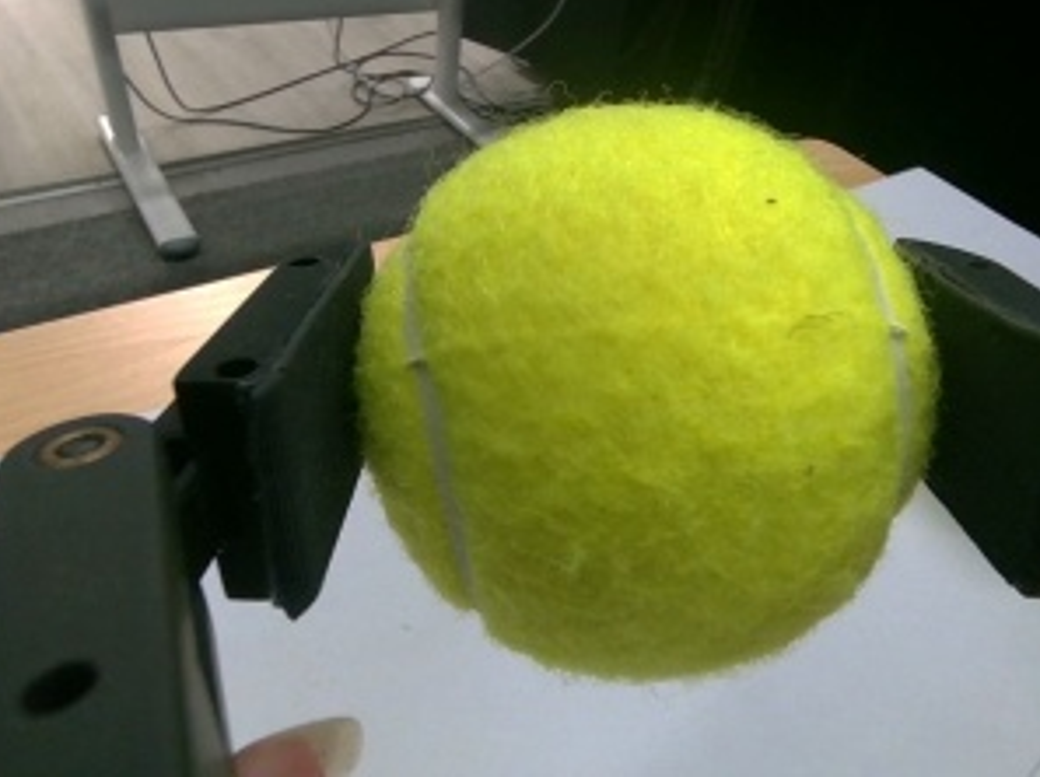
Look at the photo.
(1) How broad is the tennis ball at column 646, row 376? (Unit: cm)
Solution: 6.7
